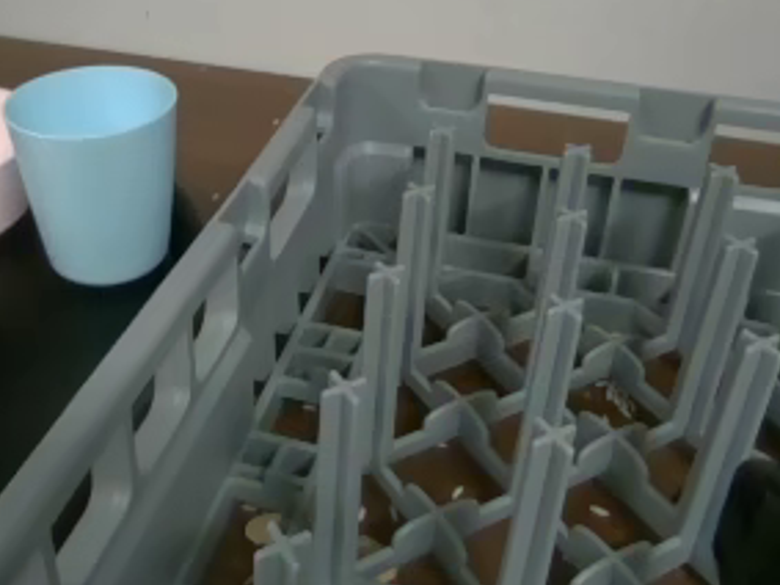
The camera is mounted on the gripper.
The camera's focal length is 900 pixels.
**Question:** To centre the light blue cup in the next shot, should the wrist yaw left or right?
1) left 2) right
**Answer:** 1) left

**Question:** Is the light blue cup less or more of a hazard to an arm working on the right side of the view than to one on the left?
1) less 2) more
**Answer:** 1) less

